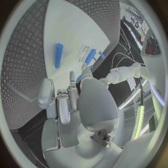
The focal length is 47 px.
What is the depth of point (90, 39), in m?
0.13
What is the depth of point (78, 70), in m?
0.28
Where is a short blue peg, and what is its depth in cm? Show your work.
Position in the image: (58, 55)
Edge pixels: (57, 68), (59, 43)
Span in the image = √((59 − 57)² + (68 − 43)²) = 25 px
Actual span ≈ 5.0 cm
Distance = focal length × actual span / span in the image = 47 × 5.0 / 25 = 9.4 cm
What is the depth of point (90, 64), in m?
0.32
